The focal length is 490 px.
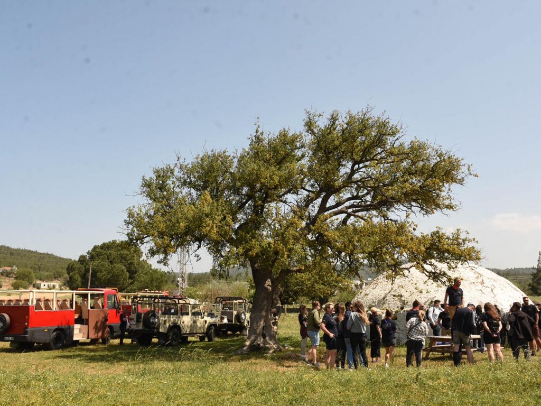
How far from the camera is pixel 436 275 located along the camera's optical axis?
1814 cm

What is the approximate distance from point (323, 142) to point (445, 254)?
6272 millimetres

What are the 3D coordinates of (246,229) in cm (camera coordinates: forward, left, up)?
(1869, 90, -100)

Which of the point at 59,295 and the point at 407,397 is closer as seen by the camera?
the point at 407,397

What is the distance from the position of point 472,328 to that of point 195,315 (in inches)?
592

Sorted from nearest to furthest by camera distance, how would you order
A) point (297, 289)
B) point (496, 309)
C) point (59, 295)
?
1. point (496, 309)
2. point (59, 295)
3. point (297, 289)

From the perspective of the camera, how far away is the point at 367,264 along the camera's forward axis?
17734mm

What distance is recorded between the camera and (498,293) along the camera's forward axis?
75.6 feet

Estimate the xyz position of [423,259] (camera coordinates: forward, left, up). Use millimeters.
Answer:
(17625, -5527, -2045)

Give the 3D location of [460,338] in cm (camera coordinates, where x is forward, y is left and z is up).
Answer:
(1277, -496, -354)

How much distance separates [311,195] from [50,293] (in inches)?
478

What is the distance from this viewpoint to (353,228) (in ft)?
57.1

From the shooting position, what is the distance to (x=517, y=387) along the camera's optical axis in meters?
9.31

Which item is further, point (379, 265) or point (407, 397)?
point (379, 265)

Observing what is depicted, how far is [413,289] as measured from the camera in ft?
76.2

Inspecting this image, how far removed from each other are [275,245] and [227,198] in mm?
3843

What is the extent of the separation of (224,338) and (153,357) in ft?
33.8

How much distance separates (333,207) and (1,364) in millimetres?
13225

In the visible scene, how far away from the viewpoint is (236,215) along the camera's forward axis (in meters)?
19.3

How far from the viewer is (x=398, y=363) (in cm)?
1511

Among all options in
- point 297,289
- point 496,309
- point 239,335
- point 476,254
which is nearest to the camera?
point 496,309

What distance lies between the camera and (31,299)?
20281 mm

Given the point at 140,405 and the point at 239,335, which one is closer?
the point at 140,405
